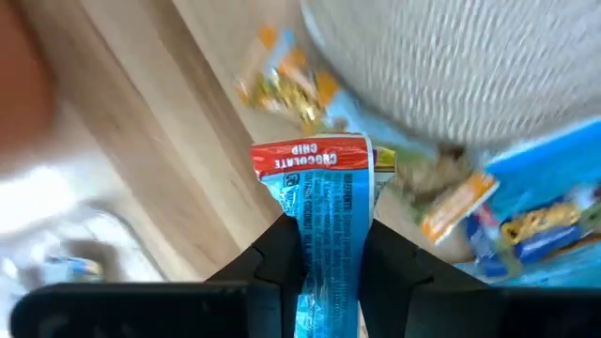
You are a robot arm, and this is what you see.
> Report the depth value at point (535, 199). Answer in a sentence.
From the viewpoint of this photo, point (535, 199) is 14.0 centimetres away.
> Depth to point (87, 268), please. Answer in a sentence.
Seen from the camera, point (87, 268) lies at a depth of 21.7 centimetres.
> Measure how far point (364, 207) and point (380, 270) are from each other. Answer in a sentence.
The 3D distance between point (364, 207) and point (380, 270) comes to 1.8 centimetres.
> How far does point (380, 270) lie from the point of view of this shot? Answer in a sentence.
The photo places point (380, 270) at a depth of 7.2 centimetres.
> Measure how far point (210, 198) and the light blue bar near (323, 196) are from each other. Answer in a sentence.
The light blue bar near (323, 196) lies at a distance from point (210, 198) of about 12.2 centimetres.
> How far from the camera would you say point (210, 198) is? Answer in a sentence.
Relative to the camera, point (210, 198) sits at a depth of 18.8 centimetres.
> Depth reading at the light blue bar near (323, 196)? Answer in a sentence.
The range from the camera to the light blue bar near (323, 196) is 8.4 centimetres.
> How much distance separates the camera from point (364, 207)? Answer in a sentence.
From the lens, point (364, 207) is about 8.2 centimetres away.
